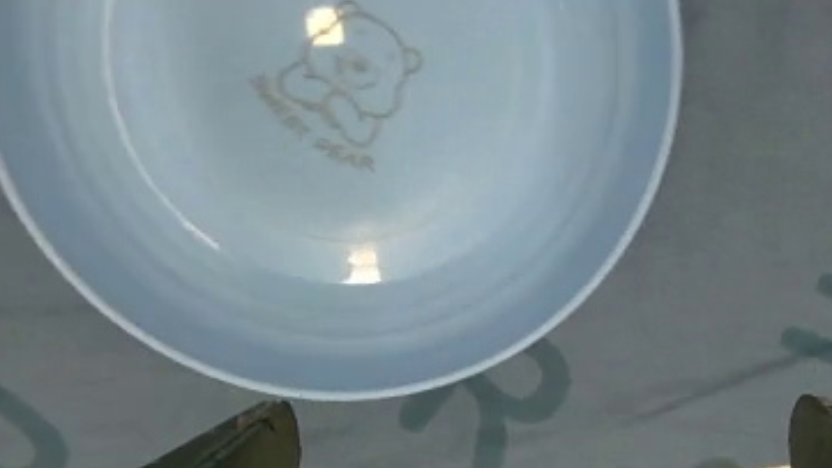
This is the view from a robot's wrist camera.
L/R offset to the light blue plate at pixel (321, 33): left: 6.7 centimeters
